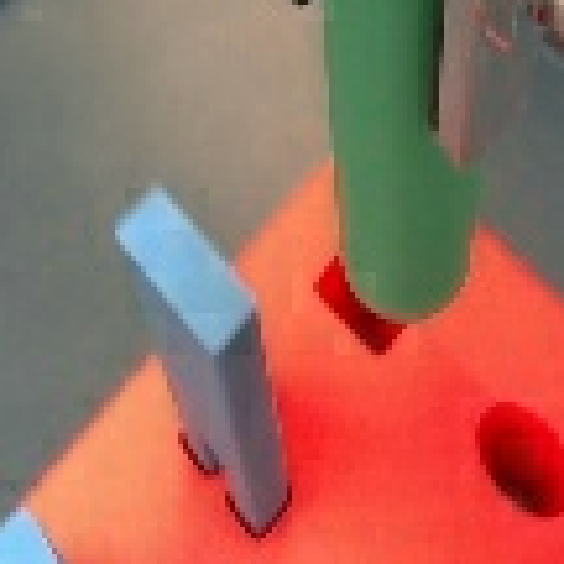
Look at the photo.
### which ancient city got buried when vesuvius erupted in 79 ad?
pompeii was buried by the eruption, along with nearby towns like herculaneum.

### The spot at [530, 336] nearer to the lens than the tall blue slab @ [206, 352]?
No

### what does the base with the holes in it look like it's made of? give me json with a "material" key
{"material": "plastic"}

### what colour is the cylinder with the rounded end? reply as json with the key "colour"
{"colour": "green"}

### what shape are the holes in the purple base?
the base is red-orange, not purple; its holes are round and rectangular

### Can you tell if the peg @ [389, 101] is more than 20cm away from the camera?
No

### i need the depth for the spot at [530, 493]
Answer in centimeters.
32.2

